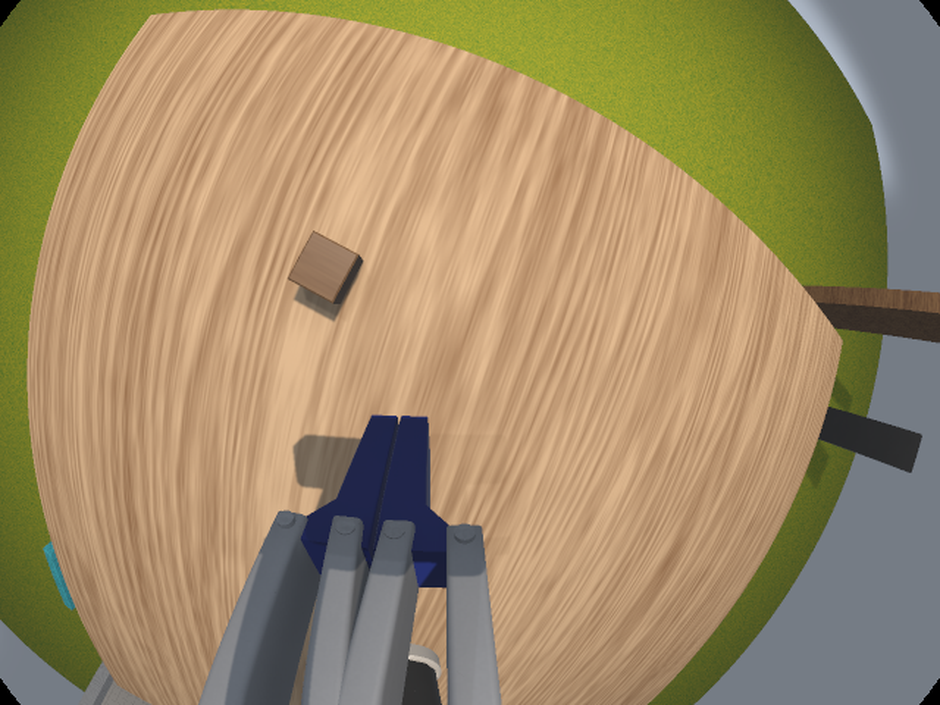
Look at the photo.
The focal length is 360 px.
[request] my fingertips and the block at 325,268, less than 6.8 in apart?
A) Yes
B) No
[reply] A
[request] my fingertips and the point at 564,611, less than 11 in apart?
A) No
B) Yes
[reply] A
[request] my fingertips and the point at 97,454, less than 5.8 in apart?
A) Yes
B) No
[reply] B
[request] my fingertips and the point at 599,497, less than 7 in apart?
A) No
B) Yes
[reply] A
